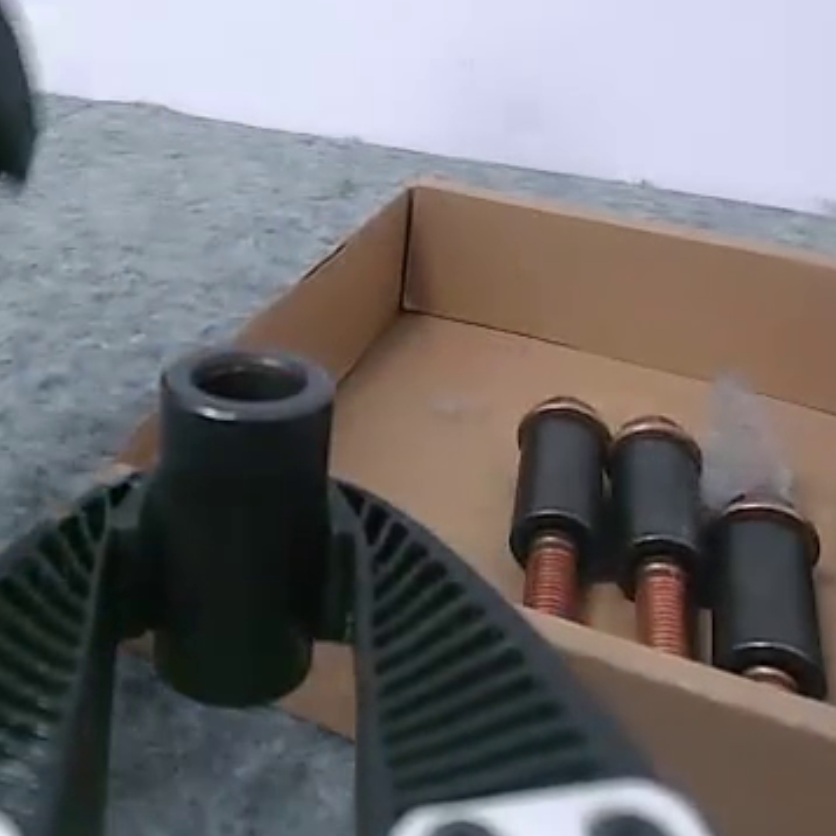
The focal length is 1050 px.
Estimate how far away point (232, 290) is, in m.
0.332
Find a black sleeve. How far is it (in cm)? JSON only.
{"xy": [239, 519], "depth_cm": 10.6}
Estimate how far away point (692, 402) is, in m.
0.271
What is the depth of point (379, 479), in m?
0.240
